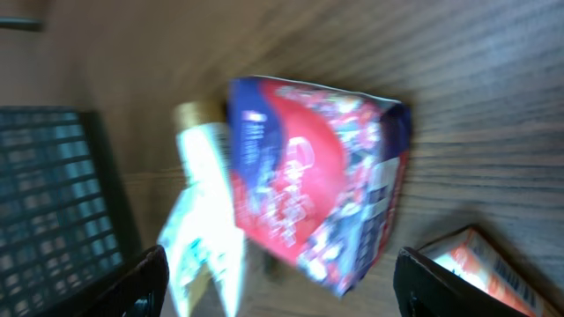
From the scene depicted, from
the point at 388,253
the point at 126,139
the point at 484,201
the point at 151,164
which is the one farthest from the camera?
the point at 126,139

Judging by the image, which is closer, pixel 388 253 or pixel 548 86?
pixel 548 86

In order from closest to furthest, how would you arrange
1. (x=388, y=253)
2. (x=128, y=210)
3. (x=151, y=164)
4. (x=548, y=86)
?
(x=548, y=86)
(x=388, y=253)
(x=151, y=164)
(x=128, y=210)

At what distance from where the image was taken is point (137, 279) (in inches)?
2.99

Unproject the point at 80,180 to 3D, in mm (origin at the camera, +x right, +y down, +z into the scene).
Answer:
(-358, 42, 511)

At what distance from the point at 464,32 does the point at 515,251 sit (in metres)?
0.127

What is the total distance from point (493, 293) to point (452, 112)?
0.323ft

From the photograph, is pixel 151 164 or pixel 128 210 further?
pixel 128 210

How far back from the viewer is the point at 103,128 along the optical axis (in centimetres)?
55.6

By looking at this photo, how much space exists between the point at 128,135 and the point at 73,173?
130 mm

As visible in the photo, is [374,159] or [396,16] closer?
[374,159]

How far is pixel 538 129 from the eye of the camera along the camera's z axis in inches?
5.63

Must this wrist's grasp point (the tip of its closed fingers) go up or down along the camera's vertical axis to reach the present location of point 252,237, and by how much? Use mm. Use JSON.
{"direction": "down", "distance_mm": 30}

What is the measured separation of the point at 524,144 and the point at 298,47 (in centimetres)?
15.9

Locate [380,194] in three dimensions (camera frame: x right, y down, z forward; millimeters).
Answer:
(57, 21, 160)

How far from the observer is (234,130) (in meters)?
0.210

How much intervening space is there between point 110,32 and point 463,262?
1.731ft

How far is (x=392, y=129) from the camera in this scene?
154 mm

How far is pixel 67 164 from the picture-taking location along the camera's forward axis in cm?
50.0

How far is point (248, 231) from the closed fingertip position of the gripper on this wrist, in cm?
14.2

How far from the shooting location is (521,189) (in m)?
0.153

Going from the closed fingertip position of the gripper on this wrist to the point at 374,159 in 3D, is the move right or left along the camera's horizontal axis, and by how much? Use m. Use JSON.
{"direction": "right", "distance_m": 0.049}

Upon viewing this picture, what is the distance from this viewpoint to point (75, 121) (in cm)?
52.3

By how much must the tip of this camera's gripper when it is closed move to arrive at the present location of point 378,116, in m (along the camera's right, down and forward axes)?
(0.050, -0.055, 0.048)

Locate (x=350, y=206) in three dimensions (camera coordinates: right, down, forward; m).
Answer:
(0.040, 0.028, 0.162)

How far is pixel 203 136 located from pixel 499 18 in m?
0.225

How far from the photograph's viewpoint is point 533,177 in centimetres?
14.9
